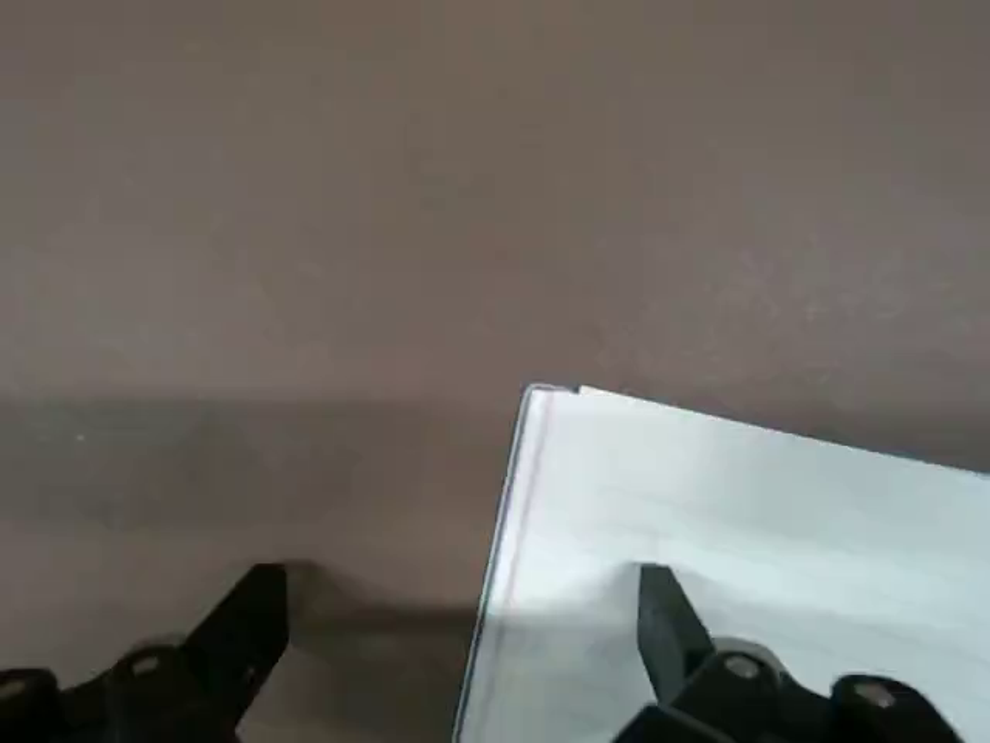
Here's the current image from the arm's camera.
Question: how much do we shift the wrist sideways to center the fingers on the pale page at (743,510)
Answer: Approximately 6.6 centimeters to the right.

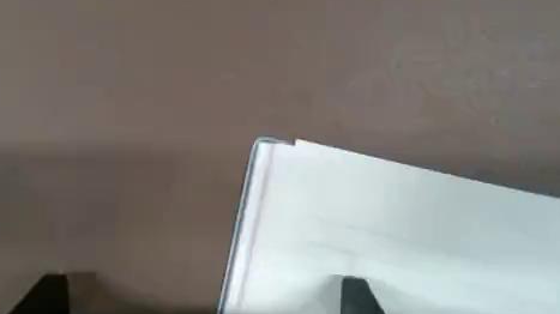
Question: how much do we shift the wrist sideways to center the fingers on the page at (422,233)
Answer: Approximately 6.6 centimeters to the right.

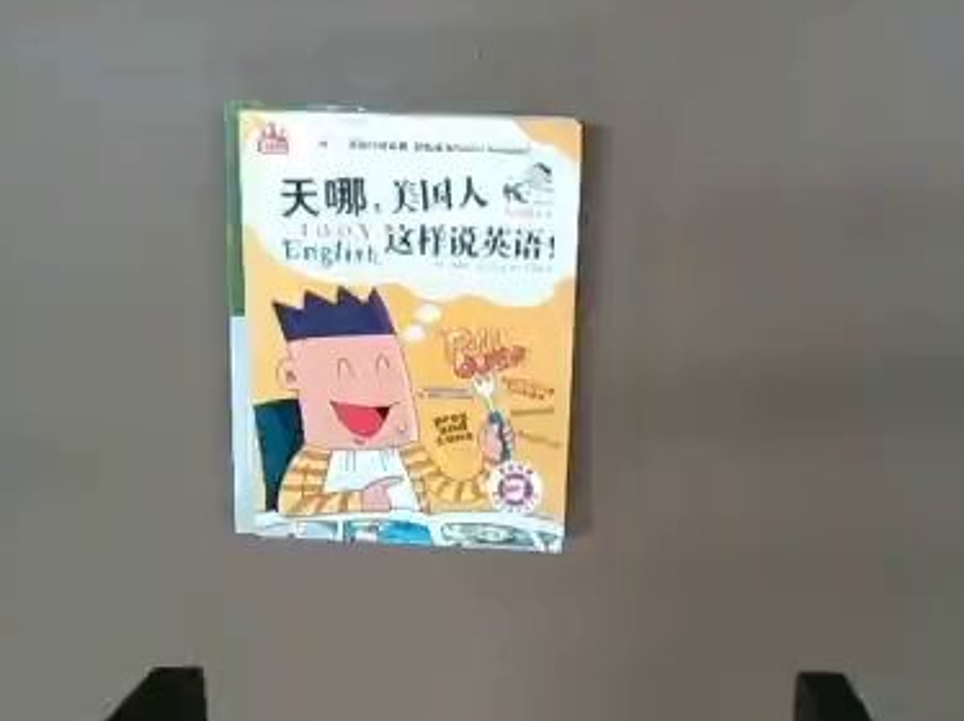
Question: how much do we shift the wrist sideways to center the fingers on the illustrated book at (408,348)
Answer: Approximately 7.9 centimeters to the left.

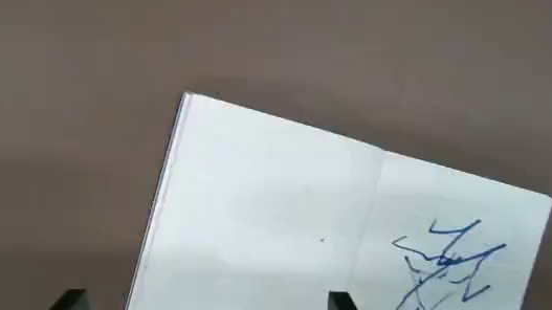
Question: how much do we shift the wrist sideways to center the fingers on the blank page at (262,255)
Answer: Approximately 2.7 centimeters to the right.

